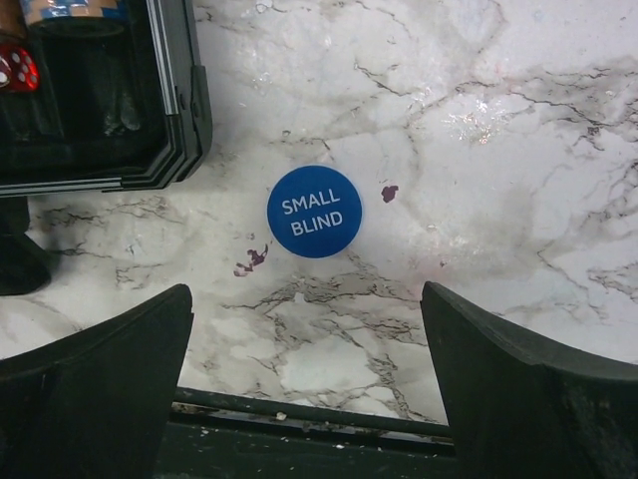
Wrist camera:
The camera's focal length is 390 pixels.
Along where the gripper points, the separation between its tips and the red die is 0.084 m.
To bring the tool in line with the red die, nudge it left.
